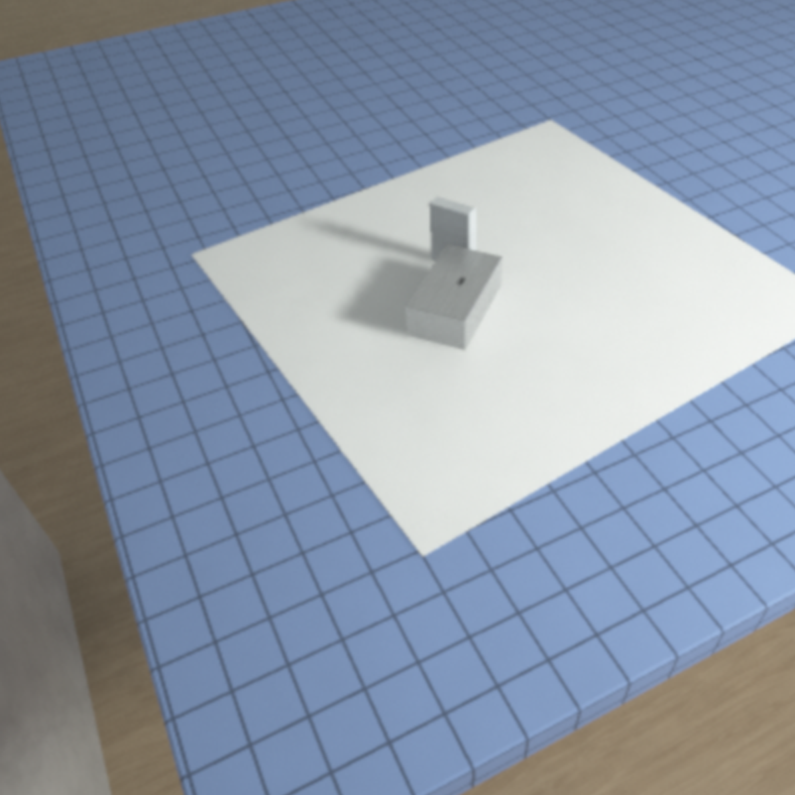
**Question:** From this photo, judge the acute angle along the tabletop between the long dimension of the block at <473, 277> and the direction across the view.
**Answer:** 66 deg

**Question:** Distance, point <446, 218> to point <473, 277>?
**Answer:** 56 mm

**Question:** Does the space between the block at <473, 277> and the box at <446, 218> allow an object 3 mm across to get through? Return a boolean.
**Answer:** True

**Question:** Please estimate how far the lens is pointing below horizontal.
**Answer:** 47 deg

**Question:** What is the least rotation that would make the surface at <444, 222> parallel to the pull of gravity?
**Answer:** 0 deg

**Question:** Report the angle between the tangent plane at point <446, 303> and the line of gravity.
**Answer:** 89 deg

